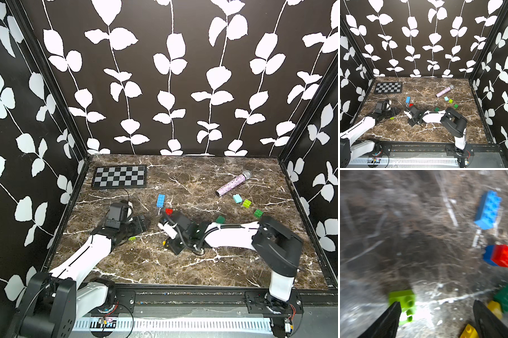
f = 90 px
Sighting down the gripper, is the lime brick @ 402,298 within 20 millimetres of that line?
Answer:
nope
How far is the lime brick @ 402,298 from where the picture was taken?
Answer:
Roughly 113 millimetres from the viewpoint.
